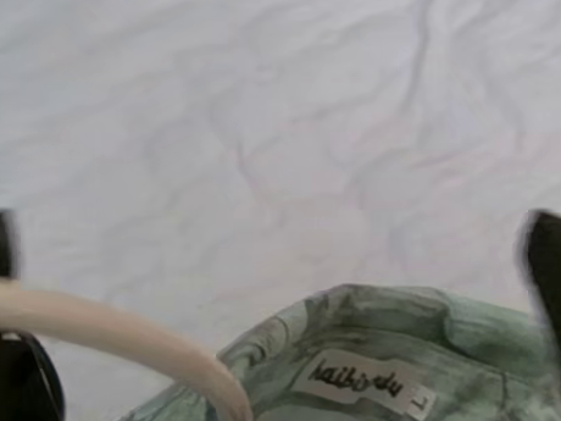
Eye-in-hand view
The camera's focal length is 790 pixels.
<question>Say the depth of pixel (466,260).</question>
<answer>I'd say 0.58 m.</answer>
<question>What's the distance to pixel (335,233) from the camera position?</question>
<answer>Its depth is about 0.61 m.</answer>
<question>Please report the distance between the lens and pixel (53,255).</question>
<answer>Depth: 0.64 m.</answer>
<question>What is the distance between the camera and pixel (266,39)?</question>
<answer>It's roughly 0.72 m from the lens.</answer>
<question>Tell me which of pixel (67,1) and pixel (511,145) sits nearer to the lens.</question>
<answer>Pixel (511,145) is nearer.</answer>
